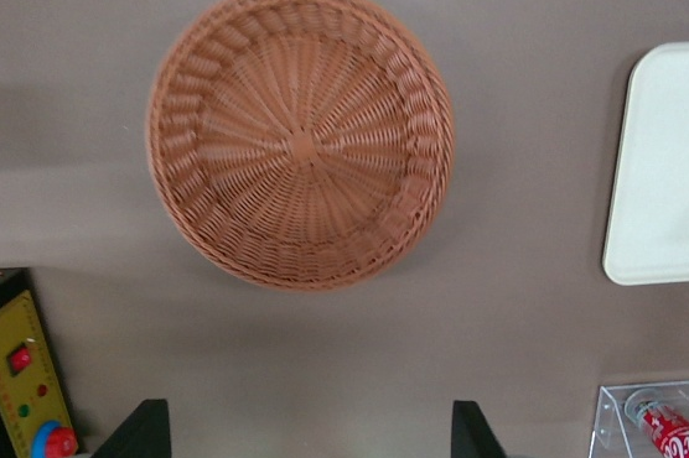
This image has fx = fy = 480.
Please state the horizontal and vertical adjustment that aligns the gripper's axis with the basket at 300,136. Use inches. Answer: The gripper should go 1.5 in to the left and 4.6 in up.
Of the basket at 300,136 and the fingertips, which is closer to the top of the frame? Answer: The basket at 300,136 is closer to the top edge than the fingertips.
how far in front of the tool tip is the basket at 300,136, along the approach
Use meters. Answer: Estimated 0.366 m.
